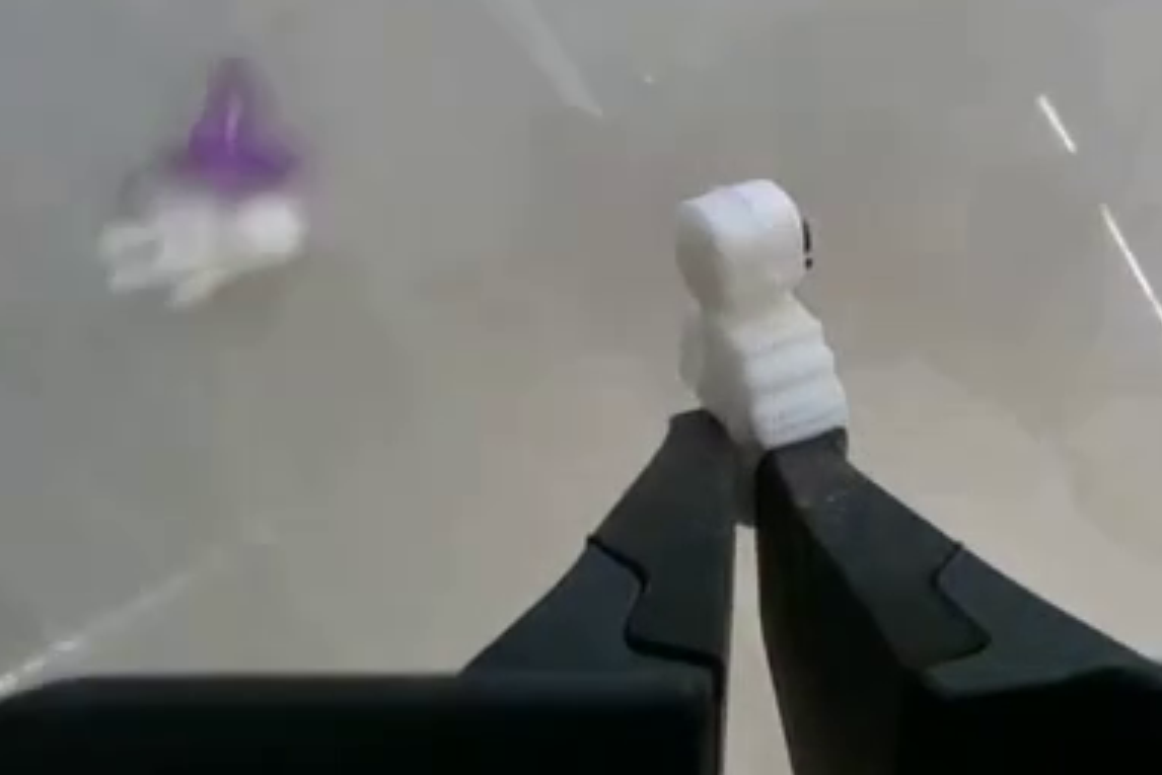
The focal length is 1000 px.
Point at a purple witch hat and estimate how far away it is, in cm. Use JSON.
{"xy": [232, 159], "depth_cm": 17.6}
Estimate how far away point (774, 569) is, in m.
0.094
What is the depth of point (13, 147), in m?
0.181
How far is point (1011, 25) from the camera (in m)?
0.159
